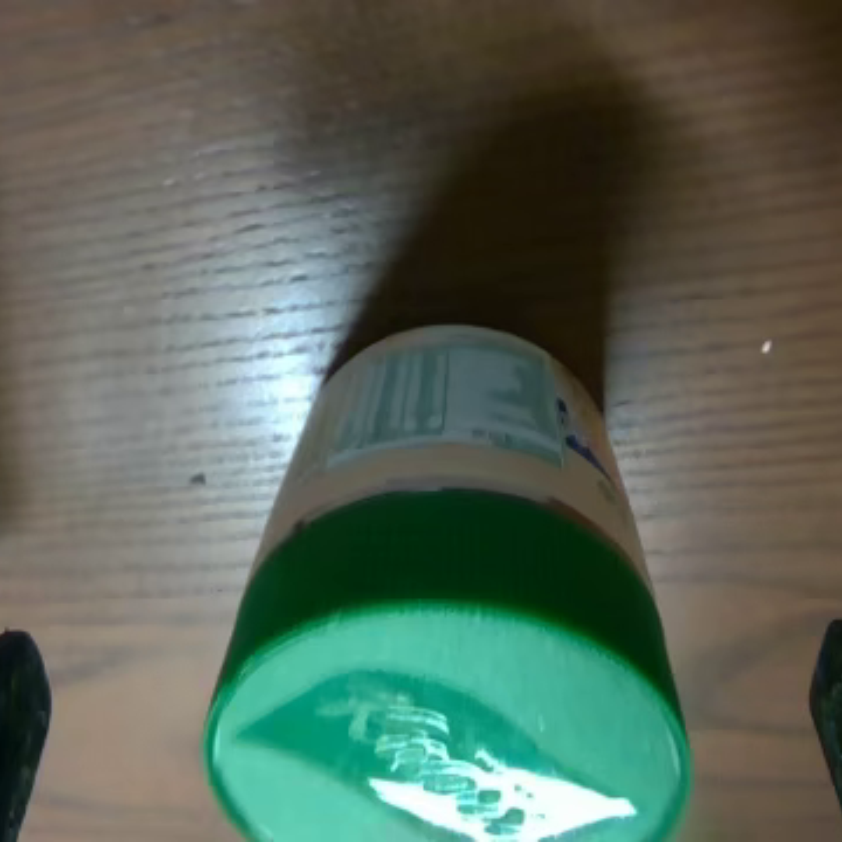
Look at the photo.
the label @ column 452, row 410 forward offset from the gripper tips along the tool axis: 4.1 centimeters.
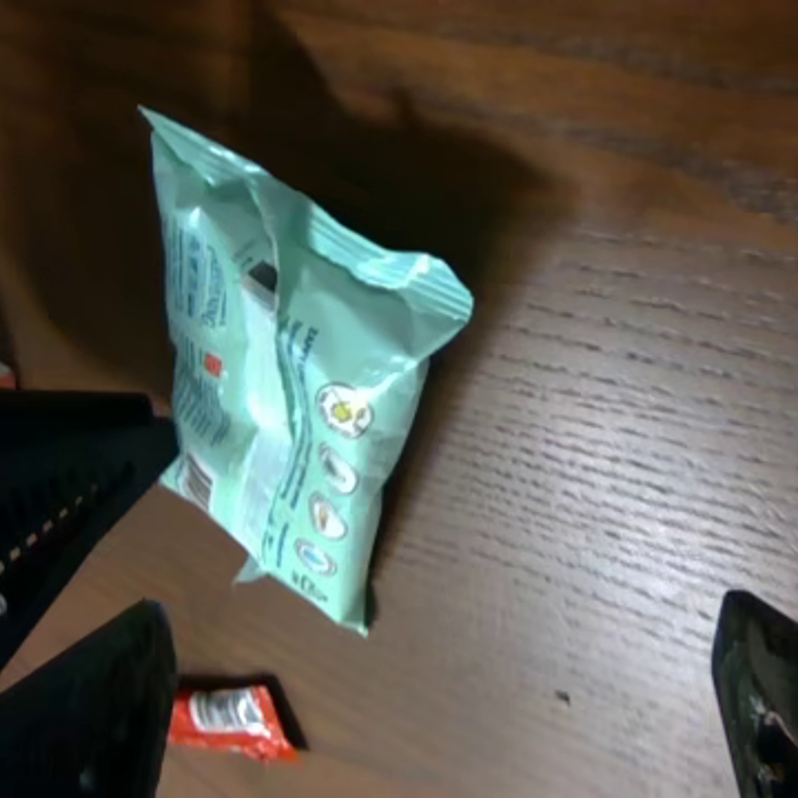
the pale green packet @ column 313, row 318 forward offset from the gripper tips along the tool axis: 6.7 centimeters.
